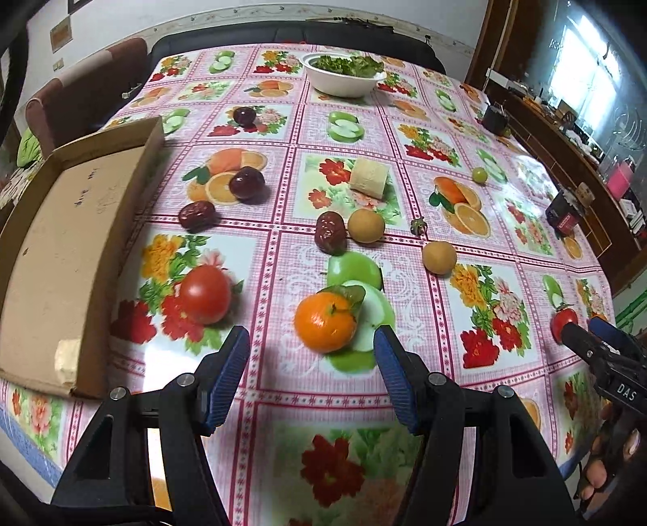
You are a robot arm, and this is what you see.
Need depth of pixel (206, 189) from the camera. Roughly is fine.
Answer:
8 inches
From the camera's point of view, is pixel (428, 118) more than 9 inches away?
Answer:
yes
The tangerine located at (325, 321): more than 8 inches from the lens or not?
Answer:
no
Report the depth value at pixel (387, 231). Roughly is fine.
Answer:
8 inches
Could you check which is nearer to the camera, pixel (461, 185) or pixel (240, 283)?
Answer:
pixel (240, 283)
